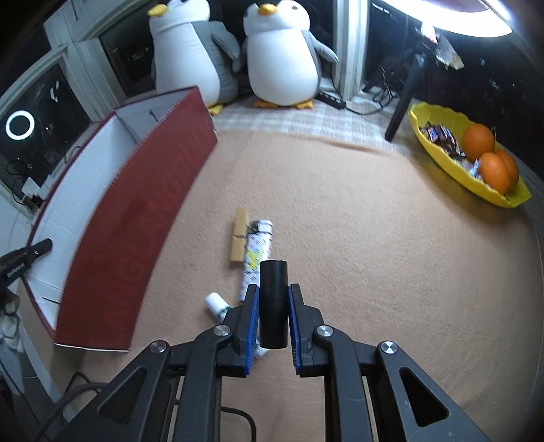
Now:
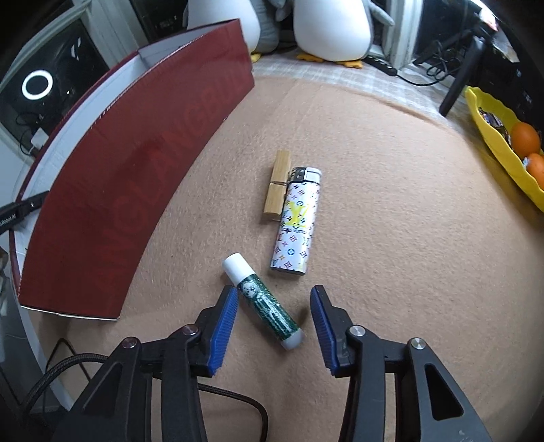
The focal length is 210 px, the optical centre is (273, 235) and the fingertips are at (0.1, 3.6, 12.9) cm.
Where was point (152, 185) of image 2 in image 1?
[145, 244]
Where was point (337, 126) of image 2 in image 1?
[286, 176]
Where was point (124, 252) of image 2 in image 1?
[129, 297]
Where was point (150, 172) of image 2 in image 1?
[142, 235]
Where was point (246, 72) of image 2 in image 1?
[208, 133]
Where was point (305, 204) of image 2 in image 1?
[260, 251]
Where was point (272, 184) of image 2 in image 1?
[234, 237]
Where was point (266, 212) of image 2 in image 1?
[232, 260]
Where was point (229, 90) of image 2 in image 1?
[195, 153]
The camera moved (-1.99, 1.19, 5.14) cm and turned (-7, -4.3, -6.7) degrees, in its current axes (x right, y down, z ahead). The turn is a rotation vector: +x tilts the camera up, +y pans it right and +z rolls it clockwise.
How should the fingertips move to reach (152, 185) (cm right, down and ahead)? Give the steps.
Same point in image 1: (145, 244)
Lens distortion: too large to triangulate
Depth by eye ≈ 14.5 cm
Right of the camera ≈ -9.6 cm
Down from the camera ≈ -4.0 cm
From the fingertips = (right, down, depth) - fingertips = (-9.6, -4.0, 14.5) - (0.1, 3.6, 12.9) = (-9.7, -7.6, 1.6) cm
Between the fingers? no
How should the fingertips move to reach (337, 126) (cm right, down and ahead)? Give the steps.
Same point in image 1: (286, 176)
Lens distortion: too large to triangulate
Depth by eye ≈ 18.1 cm
Right of the camera ≈ 6.4 cm
Down from the camera ≈ -10.8 cm
From the fingertips = (right, down, depth) - fingertips = (6.4, -10.8, 18.1) - (0.1, 3.6, 12.9) = (6.3, -14.4, 5.2) cm
Between the fingers? no
